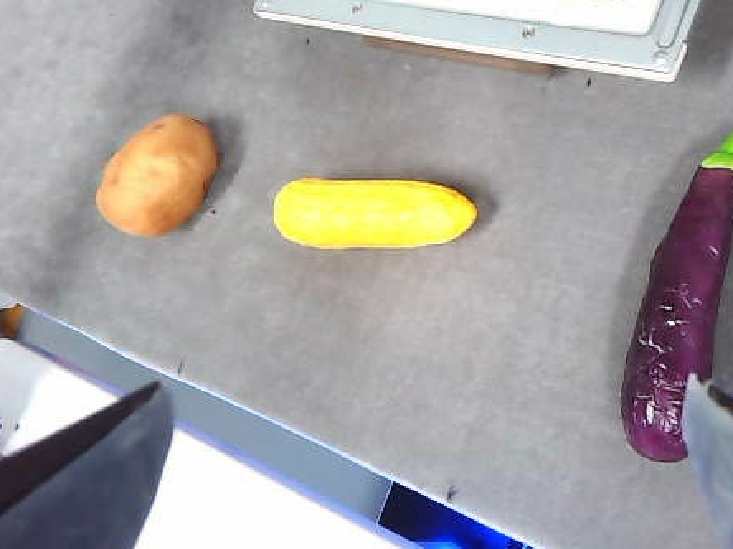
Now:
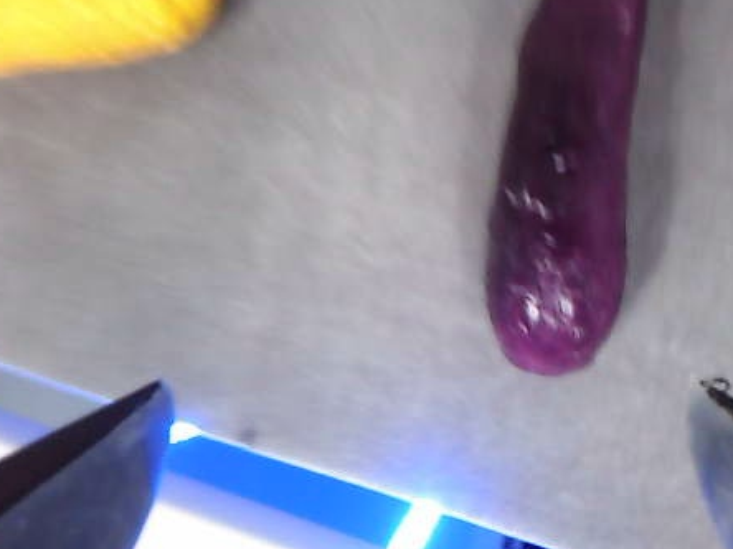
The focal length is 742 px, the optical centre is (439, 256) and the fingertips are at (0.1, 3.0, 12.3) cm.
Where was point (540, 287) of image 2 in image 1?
[656, 396]
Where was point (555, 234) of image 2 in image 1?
[667, 364]
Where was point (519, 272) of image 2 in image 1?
[642, 385]
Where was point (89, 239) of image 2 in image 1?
[369, 354]
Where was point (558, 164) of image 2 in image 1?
[671, 320]
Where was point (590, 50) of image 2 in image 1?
[693, 262]
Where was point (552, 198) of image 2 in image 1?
[665, 341]
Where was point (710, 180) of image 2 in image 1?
out of view
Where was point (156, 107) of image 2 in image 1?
[423, 277]
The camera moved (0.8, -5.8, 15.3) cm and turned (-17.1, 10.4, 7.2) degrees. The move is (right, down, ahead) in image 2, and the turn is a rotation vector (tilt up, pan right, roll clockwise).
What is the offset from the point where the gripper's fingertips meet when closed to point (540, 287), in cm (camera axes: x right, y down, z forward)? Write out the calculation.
In image 1: (656, 396)
Lens distortion: small
Without the rotation = (656, 396) rotated by (17.1, -10.4, -7.2) degrees = (516, 153)
Parallax in y = 153 - 287 = -134 px
Pixels from centre = 153 - 256 = -103 px
Depth = (focal length * move down - pixels from centre * move ahead) / parallax = (742 * (-5.8) - (-103) * 15.3) / (-134) = (-4303.6 - (-1575.9)) / (-134) = -2727.7 / (-134) = 20.4 cm
Right of the camera = (x - centre x) * depth / focal length = (540 - 439) * 20.4 / 742 = 2.8 cm
Down from the camera = (y - centre y) * depth / focal length = (287 - 256) * 20.4 / 742 = 0.9 cm
From the fingertips = (right, down, depth) - fingertips = (2.8, 0.9, 20.4) - (0.1, 3.0, 12.3) = (2.7, -2.1, 8.1) cm
Between the fingers? no
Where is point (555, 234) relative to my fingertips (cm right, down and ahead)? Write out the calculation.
In image 1: (667, 364)
Lens distortion: small
Without the rotation = (667, 364) rotated by (17.1, -10.4, -7.2) degrees = (524, 121)
Parallax in y = 121 - 234 = -113 px
Pixels from centre = 121 - 256 = -135 px
Depth = (focal length * move down - pixels from centre * move ahead) / parallax = (742 * (-5.8) - (-135) * 15.3) / (-113) = (-4303.6 - (-2065.5)) / (-113) = -2238.1 / (-113) = 19.8 cm
Right of the camera = (x - centre x) * depth / focal length = (555 - 439) * 19.8 / 742 = 3.1 cm
Down from the camera = (y - centre y) * depth / focal length = (234 - 256) * 19.8 / 742 = -0.6 cm
From the fingertips = (right, down, depth) - fingertips = (3.1, -0.6, 19.8) - (0.1, 3.0, 12.3) = (3.0, -3.6, 7.5) cm
Between the fingers? no
